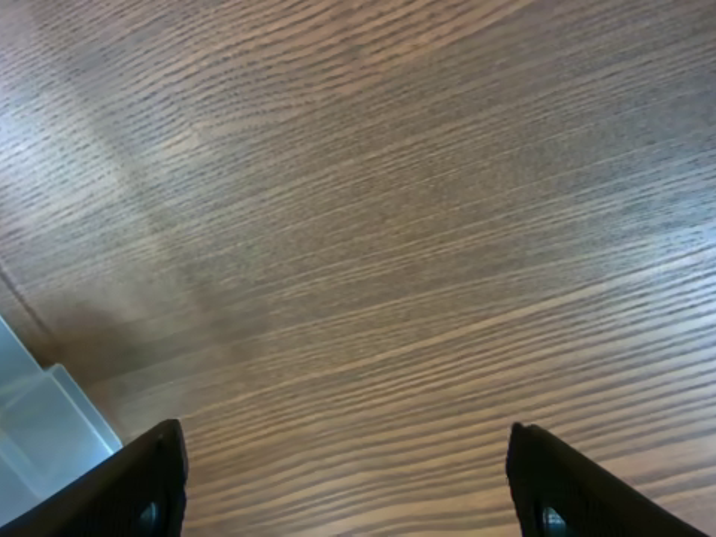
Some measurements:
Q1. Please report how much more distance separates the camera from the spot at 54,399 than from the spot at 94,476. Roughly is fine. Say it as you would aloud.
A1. Eight inches.

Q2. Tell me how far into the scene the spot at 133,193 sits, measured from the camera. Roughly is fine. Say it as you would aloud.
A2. Nine inches.

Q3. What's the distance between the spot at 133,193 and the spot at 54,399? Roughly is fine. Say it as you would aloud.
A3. Five inches.

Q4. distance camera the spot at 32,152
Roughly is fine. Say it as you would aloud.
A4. Eight inches.

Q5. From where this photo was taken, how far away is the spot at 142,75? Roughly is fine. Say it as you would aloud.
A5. Eight inches.

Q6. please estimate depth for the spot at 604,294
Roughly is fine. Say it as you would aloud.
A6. Nine inches.

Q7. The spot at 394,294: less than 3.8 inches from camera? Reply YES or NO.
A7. NO.

